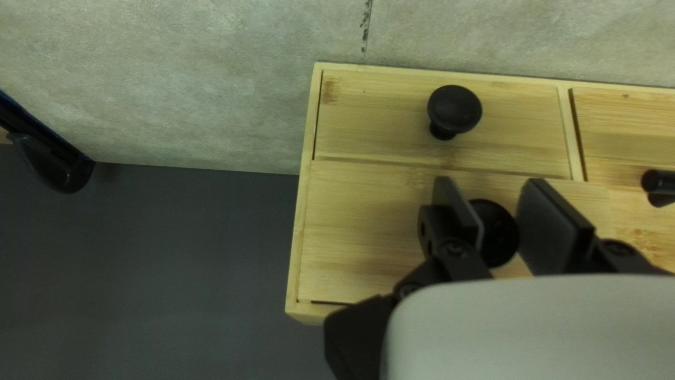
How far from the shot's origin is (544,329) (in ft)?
0.229

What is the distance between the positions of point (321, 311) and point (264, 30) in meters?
0.172

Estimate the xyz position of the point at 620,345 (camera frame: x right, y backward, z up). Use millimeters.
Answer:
(50, -66, -27)

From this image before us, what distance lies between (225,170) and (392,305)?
396mm

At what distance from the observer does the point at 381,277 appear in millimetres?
181

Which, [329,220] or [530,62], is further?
[530,62]

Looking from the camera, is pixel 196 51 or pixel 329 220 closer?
pixel 329 220

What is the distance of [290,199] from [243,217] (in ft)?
0.200

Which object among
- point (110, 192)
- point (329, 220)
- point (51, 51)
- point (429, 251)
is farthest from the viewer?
point (110, 192)

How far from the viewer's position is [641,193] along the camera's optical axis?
22.4cm

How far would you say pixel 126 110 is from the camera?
0.334 meters

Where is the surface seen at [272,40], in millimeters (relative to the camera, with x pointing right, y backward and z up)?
(-42, -241, 97)

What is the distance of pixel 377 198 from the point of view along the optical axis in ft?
0.648

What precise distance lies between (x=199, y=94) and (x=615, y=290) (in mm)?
299

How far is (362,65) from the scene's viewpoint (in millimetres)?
253

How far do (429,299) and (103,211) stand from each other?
48.2 centimetres

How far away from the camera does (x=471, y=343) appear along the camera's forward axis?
0.068m

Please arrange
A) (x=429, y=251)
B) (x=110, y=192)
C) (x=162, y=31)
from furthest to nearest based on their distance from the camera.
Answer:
(x=110, y=192)
(x=162, y=31)
(x=429, y=251)

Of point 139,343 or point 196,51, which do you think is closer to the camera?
point 196,51

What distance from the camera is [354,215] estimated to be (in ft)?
0.636

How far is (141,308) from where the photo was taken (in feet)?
1.412

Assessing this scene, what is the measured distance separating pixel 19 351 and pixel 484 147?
20.45 inches

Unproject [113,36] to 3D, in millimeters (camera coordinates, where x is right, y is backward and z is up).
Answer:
(-148, -249, 102)
